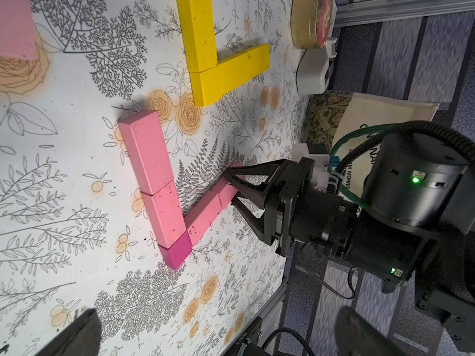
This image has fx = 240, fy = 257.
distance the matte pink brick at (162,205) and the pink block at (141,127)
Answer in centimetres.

Close to 6.8 centimetres.

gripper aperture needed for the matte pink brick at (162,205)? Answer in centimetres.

Close to 3.1 centimetres.

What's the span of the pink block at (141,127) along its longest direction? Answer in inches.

Estimated 2.4 inches.

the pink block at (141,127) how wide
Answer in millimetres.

That'd be about 30 millimetres.

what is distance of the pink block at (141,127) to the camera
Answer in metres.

Its depth is about 0.182 metres.

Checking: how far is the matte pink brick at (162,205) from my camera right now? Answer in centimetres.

Around 21.7 centimetres.

